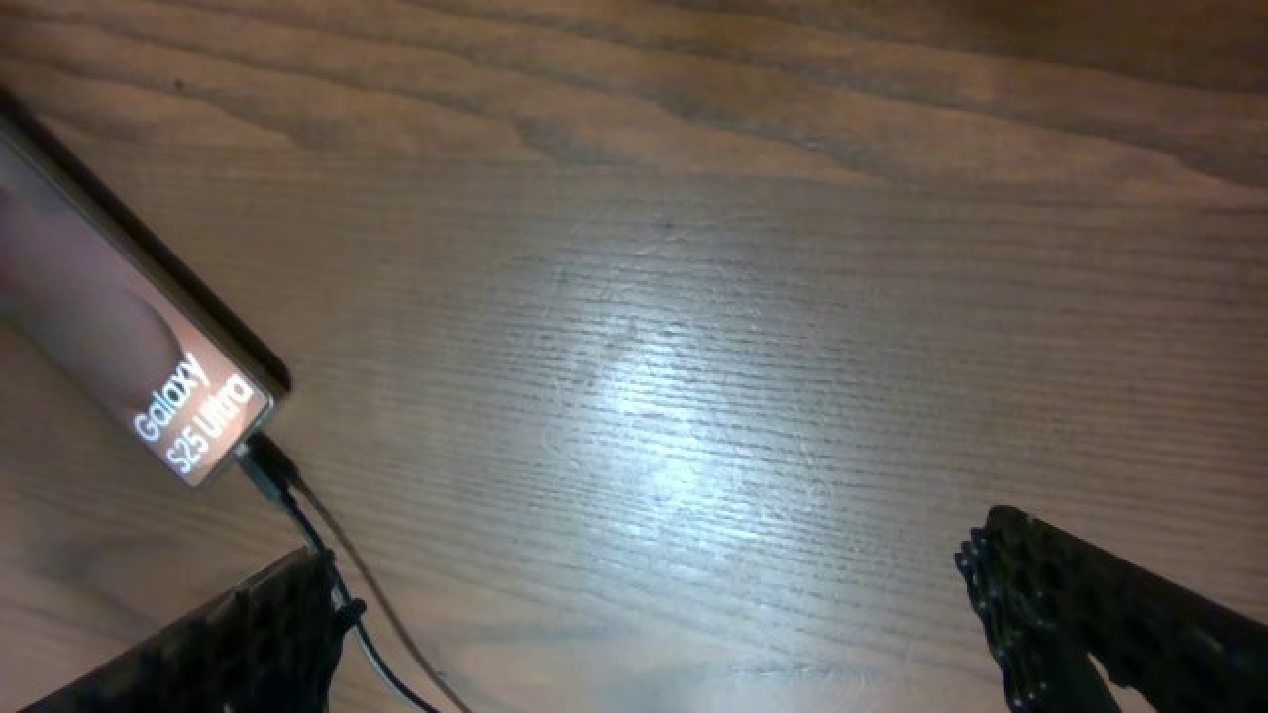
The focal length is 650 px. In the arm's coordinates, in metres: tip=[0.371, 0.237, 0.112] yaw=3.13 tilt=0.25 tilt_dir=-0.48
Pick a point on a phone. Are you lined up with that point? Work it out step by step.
Phone: at (104, 298)
Where the gripper would land: (715, 348)
Offset right in the picture ≈ -0.233 m
Offset up in the picture ≈ 0.006 m
Picture right, in the arm's axes = (cos(yaw), sin(yaw)) = (cos(3.13), sin(3.13)) = (-1.000, 0.012)
Picture up, in the arm's axes = (-sin(yaw), cos(yaw)) = (-0.012, -1.000)
Move = offset right × picture right + offset up × picture up = -0.233 × (-1.000, 0.012) + 0.006 × (-0.012, -1.000) = (0.233, -0.009) m
Target = tip + move = (0.371, 0.237) + (0.233, -0.009) = (0.604, 0.228) m
Distance to move = √(0.233² + (-0.009)²) = 0.233 m
Lined up (within 0.02 m)? 0.233 ≥ 0.02, so no
